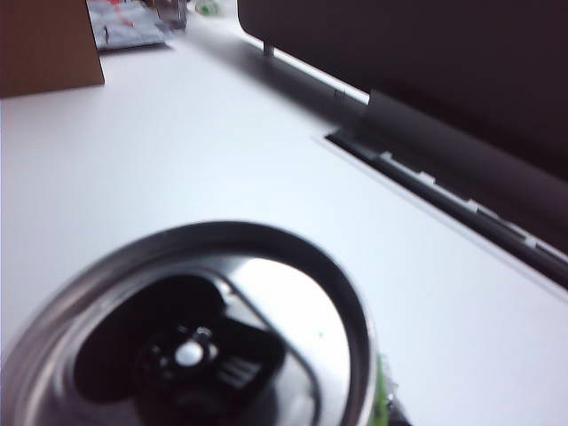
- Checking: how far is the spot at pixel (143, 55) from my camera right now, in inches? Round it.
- Roughly 32 in
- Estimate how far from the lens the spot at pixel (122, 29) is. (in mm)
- Roughly 822 mm
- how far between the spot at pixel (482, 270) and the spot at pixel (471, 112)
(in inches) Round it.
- Roughly 9 in
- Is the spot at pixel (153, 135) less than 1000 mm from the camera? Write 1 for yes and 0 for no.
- 1
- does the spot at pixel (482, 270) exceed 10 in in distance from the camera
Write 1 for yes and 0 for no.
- 1
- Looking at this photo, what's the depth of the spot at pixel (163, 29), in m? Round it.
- Roughly 0.86 m
